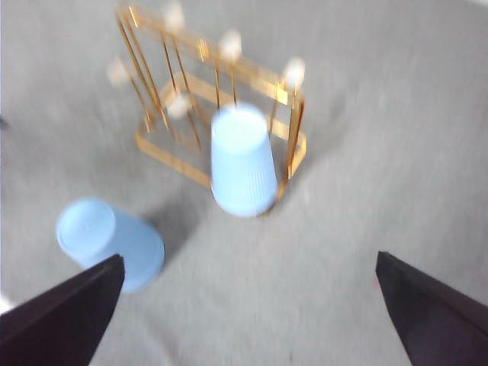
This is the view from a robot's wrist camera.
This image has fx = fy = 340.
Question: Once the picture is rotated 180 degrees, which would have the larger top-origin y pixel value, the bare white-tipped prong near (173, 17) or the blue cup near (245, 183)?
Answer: The bare white-tipped prong

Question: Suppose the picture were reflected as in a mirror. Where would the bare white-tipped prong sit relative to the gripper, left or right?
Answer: Right

